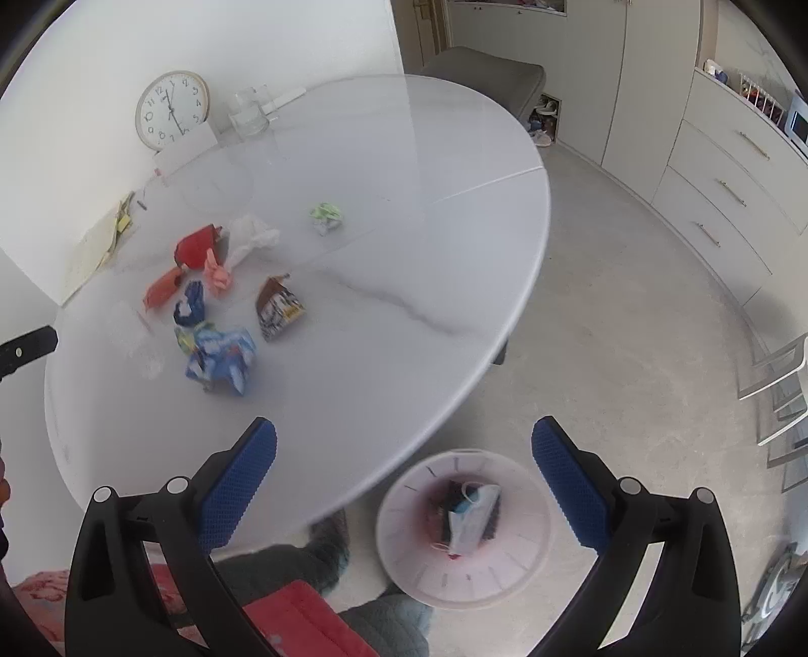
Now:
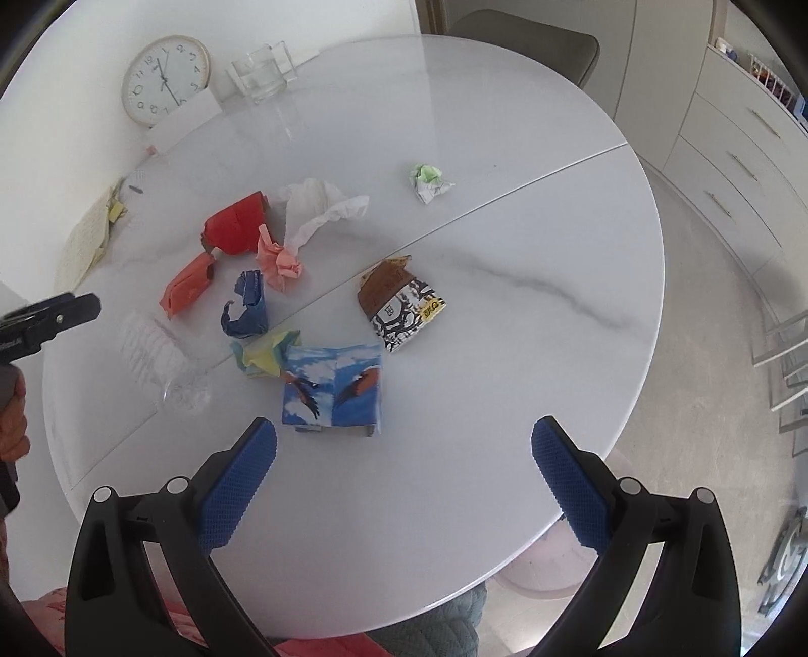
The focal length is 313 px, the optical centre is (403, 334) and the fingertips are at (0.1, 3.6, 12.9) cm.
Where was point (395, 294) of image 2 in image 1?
[269, 300]
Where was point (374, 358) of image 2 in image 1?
[242, 339]
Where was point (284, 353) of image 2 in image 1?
[197, 333]
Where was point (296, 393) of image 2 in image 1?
[197, 358]
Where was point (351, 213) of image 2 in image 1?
[266, 242]
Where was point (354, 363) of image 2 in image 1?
[229, 342]
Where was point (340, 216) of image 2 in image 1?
[259, 244]
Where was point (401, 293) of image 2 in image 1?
[273, 300]
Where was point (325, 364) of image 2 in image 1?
[217, 342]
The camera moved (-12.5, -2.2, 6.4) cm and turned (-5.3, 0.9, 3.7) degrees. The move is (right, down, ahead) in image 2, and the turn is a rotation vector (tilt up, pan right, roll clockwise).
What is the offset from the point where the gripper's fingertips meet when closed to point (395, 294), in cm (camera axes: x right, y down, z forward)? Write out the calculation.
Same point in image 1: (269, 300)
Lens distortion: too large to triangulate
Estimated depth ≈ 20.1 cm
Right of the camera = (x - centre x) · depth / focal length = (395 - 403) · 20.1 / 313 = -0.5 cm
Down from the camera = (y - centre y) · depth / focal length = (294 - 334) · 20.1 / 313 = -2.6 cm
Offset = (right, down, depth) - fingertips = (-0.5, -2.6, 20.1) - (0.1, 3.6, 12.9) = (-0.6, -6.2, 7.2) cm
Between the fingers? no
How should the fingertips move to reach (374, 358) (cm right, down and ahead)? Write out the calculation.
Same point in image 1: (242, 339)
Lens distortion: too large to triangulate
Estimated depth ≈ 17.0 cm
Right of the camera = (x - centre x) · depth / focal length = (374 - 403) · 17.0 / 313 = -1.6 cm
Down from the camera = (y - centre y) · depth / focal length = (358 - 334) · 17.0 / 313 = 1.3 cm
Offset = (right, down, depth) - fingertips = (-1.6, 1.3, 17.0) - (0.1, 3.6, 12.9) = (-1.7, -2.3, 4.1) cm
Between the fingers? no
